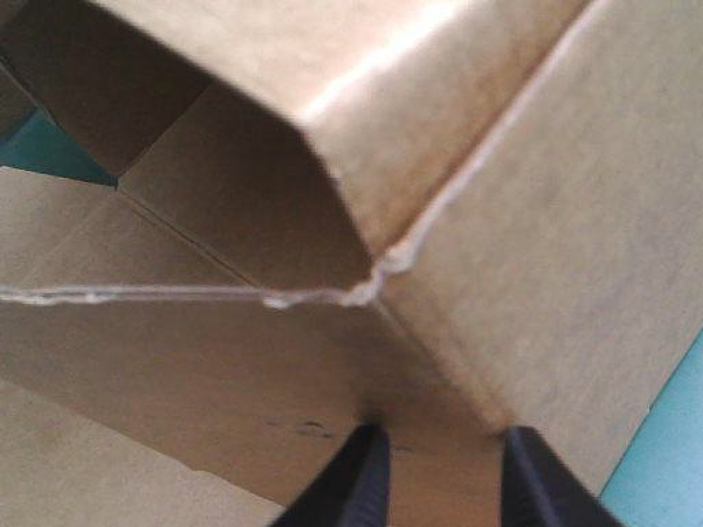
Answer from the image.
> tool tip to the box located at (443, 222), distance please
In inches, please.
approximately 2.4 in
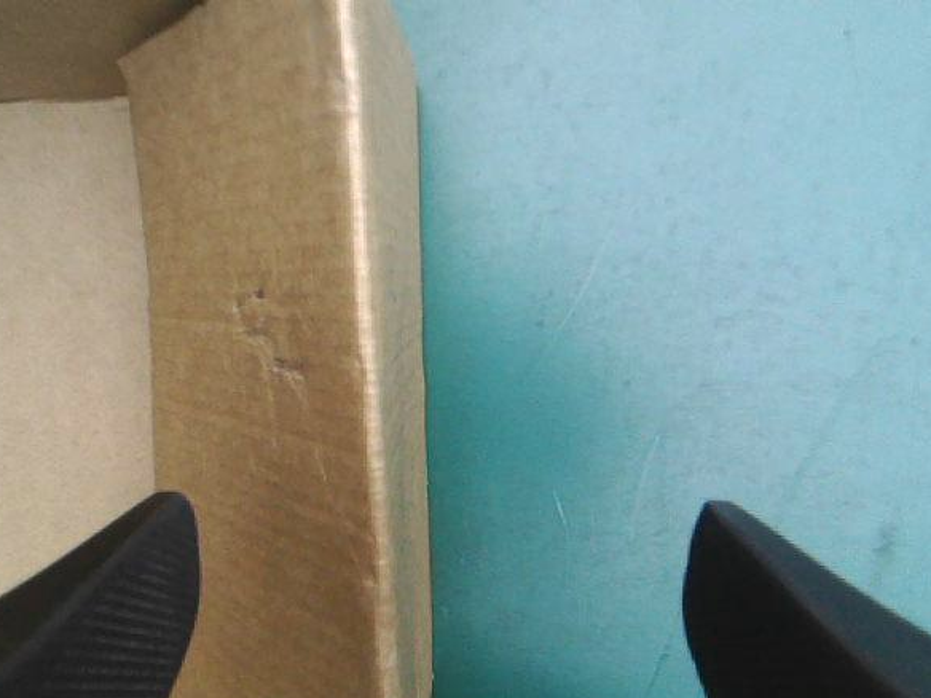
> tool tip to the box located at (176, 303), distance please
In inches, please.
approximately 4.0 in
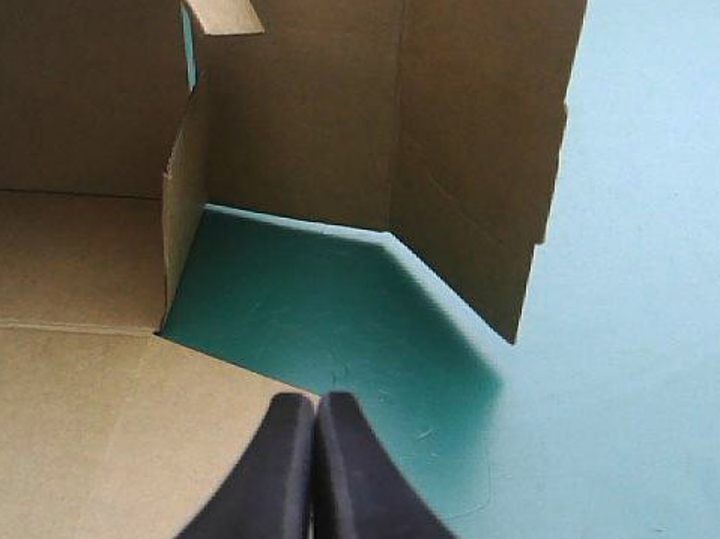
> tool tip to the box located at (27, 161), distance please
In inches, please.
approximately 13.0 in
